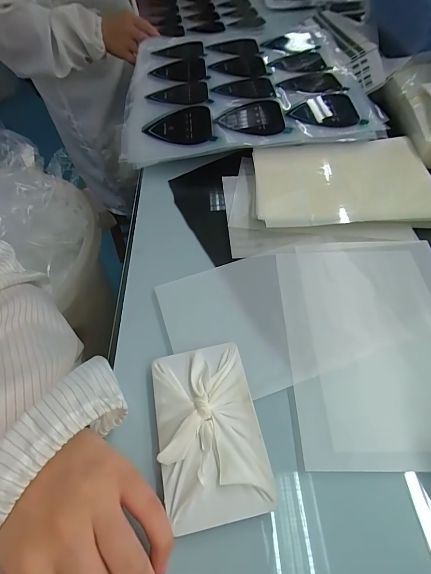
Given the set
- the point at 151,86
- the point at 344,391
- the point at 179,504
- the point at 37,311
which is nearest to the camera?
the point at 179,504

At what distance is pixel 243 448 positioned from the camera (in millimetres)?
211

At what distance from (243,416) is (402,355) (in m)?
0.137

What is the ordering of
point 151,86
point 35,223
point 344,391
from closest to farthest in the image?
point 344,391
point 151,86
point 35,223

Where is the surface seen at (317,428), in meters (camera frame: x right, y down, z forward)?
(0.072, 0.099, 0.220)

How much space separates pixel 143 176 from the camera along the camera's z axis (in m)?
0.390

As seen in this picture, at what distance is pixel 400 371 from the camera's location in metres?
0.243

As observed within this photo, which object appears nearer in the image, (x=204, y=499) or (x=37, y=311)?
(x=204, y=499)

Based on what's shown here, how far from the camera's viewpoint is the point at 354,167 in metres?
0.432

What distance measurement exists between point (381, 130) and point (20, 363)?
0.452 meters

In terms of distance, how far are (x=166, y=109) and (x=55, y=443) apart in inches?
15.58

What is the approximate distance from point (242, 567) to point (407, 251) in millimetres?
289

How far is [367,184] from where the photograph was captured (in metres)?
0.461

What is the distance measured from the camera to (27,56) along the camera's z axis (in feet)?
2.020

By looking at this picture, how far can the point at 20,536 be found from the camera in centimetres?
15.9

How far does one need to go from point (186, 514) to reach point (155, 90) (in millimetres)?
499

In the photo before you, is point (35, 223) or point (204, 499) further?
point (35, 223)

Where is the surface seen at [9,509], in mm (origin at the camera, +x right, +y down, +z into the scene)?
(-113, 122, 173)

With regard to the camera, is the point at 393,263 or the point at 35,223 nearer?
the point at 393,263

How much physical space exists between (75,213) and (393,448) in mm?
682

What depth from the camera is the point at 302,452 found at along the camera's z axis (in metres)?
0.214

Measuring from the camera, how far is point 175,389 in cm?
23.4

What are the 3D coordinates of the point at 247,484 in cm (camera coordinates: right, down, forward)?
(2.0, 12.4, 19.8)
